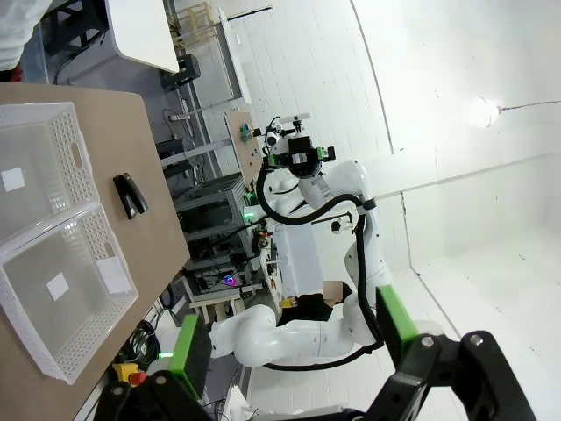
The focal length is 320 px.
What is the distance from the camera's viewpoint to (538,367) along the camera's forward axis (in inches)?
77.66

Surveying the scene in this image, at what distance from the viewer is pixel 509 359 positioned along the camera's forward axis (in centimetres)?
223.9

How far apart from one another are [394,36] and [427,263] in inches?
124.70

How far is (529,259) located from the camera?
3372 millimetres

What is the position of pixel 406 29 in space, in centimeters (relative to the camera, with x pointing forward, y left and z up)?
(338.4, -159.4, 238.8)

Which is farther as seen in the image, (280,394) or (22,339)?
(280,394)

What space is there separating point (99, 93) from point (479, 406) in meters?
0.924

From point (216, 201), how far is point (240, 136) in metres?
0.613

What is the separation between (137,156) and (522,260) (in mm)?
4570

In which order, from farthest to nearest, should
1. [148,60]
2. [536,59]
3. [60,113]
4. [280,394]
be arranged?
[536,59]
[280,394]
[148,60]
[60,113]

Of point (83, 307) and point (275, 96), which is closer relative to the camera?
point (83, 307)

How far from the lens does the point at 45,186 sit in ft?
1.579

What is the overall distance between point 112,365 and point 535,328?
357.2cm

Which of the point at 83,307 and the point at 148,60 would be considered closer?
the point at 83,307

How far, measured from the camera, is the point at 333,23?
3453 millimetres

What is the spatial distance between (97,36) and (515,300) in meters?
4.593

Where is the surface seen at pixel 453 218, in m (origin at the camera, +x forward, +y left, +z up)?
(4.120, -2.459, -0.043)

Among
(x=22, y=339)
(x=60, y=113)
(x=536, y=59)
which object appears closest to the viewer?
(x=22, y=339)

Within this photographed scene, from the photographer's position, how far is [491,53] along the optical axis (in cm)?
331.9

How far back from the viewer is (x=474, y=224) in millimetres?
4114

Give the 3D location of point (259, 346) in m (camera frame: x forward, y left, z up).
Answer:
(0.855, 0.063, -0.370)

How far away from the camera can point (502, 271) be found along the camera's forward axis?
344.5 centimetres

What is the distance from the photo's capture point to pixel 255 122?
3947mm
